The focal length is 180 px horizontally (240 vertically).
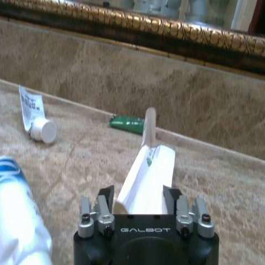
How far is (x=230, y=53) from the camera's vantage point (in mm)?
338

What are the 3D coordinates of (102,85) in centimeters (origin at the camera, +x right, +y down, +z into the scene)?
(-7.2, -8.5, 43.6)

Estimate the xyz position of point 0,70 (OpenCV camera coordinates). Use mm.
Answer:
(-377, -132, 507)

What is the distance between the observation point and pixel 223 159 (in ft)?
1.197

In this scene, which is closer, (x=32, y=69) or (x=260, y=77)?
(x=260, y=77)

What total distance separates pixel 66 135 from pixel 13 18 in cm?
30.3

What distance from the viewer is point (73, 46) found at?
0.428 m

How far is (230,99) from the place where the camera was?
1.195ft

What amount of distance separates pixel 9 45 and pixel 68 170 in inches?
14.95

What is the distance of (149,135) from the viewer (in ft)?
0.954

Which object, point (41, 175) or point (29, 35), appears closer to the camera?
point (41, 175)

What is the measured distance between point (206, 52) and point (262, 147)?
188 millimetres

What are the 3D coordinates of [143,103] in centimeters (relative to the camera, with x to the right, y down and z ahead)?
(2.6, -4.9, 41.9)

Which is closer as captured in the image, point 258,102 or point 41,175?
point 41,175

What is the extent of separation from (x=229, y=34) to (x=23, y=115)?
39.2 centimetres

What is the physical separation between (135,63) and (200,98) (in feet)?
0.491

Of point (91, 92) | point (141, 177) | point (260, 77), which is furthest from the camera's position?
point (91, 92)

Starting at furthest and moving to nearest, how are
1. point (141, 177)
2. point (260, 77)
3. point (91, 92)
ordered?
point (91, 92)
point (260, 77)
point (141, 177)

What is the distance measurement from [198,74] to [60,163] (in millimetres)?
291

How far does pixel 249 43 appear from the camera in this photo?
1.057 ft

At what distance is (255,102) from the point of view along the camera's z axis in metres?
0.354

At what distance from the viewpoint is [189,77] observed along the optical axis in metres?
0.375

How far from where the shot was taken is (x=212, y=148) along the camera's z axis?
390 millimetres
